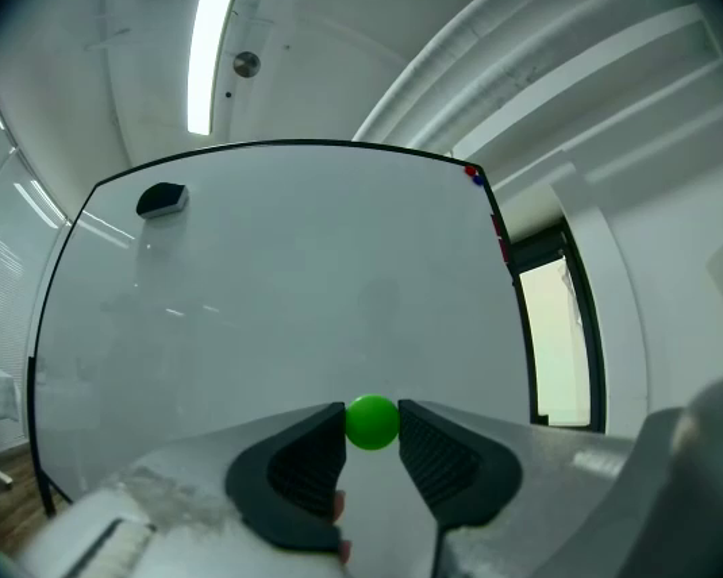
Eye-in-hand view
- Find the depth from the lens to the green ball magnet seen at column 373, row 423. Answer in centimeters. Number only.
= 9.9
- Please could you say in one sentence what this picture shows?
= The picture shows a gripper holding a small round green object in front of a mostly empty whiteboard in a pale room.
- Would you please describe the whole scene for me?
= A gripper with black fingers holds a small round green object in front of a large, blank whiteboard with a dark frame. A black and white eraser is on the upper left of the board, and small red and blue items are along its right edge. The room around it is pale, with a bright ceiling light above and a dark-framed opening on the right.
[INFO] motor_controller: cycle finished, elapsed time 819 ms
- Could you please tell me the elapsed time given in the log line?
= 819 ms
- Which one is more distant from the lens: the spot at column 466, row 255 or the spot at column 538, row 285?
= spot at column 538, row 285
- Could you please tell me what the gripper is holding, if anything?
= A small round green object
